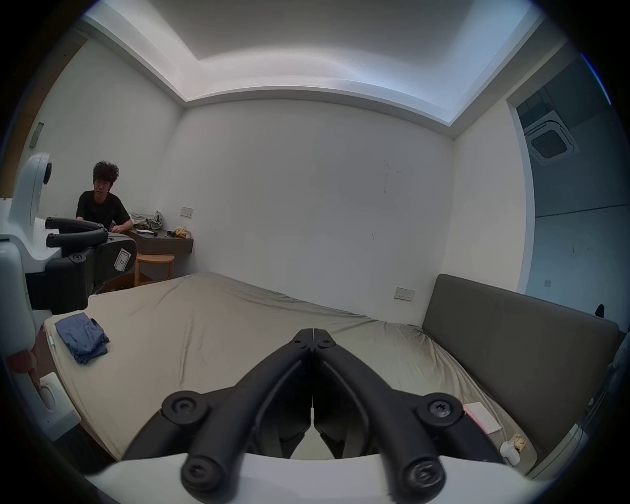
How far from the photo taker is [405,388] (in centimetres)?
59.4

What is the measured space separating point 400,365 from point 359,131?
5.848 feet

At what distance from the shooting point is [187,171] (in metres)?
1.597

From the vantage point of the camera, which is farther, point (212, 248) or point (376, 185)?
point (212, 248)

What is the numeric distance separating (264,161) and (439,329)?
1987mm

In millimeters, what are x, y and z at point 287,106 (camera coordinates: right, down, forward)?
(-271, -1454, 1471)

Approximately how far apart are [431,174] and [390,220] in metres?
0.623

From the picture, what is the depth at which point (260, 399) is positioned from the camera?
0.050 metres

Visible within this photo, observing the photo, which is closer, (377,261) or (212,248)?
(377,261)

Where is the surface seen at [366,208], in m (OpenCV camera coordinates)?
(0.411, -0.355, 1.434)

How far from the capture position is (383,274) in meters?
1.434

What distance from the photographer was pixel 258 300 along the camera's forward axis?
125.5cm

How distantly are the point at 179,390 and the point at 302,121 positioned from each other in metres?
1.987

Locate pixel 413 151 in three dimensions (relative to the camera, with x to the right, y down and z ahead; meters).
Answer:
(0.893, -0.916, 1.373)

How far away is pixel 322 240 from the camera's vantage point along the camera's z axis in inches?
58.04

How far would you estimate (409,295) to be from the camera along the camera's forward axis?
141.4 cm

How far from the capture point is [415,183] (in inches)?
54.51

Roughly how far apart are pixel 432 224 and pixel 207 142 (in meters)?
2.372

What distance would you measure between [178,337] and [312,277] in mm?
1066

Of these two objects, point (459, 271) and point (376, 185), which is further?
point (376, 185)

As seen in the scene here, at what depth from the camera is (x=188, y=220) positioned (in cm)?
160.5

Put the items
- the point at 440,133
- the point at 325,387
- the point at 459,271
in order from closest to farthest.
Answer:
the point at 325,387, the point at 459,271, the point at 440,133

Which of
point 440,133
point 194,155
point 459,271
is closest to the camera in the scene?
point 459,271
